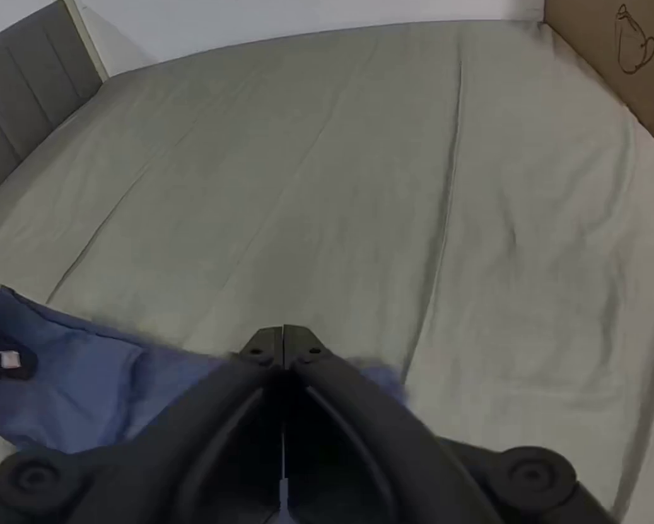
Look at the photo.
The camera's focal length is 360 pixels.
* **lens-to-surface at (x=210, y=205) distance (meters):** 0.481
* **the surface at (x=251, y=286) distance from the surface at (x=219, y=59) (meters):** 0.797
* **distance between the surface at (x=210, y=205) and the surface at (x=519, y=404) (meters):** 0.440
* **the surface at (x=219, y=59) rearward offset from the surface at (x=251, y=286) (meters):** 0.478
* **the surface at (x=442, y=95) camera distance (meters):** 0.565
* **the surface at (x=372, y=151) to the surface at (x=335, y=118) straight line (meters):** 0.118
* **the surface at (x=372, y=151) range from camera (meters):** 0.500
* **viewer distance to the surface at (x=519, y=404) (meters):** 0.277
